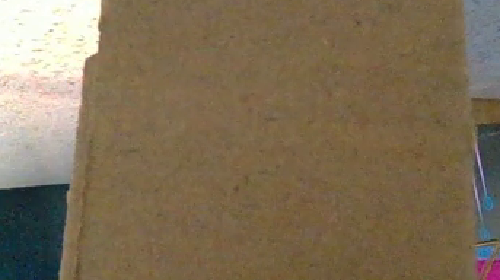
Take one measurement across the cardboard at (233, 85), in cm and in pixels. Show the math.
Physical span ~ 4.1 cm
Opposite edges: (85, 86), (467, 84)
Span in the image = sqrt((467 - 85)**2 + (86 - 84)**2) = 382 px
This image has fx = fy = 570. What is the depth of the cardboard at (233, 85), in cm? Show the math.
Depth = focal length * physical span / span in the image = 570 * 4.1 / 382 = 6.1 cm
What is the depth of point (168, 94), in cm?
5.9
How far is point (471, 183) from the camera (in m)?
0.058
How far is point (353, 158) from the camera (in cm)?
5.8
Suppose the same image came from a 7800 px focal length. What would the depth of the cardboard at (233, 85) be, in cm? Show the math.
Depth = focal length * physical span / span in the image = 7800 * 4.1 / 382 = 83.7 cm
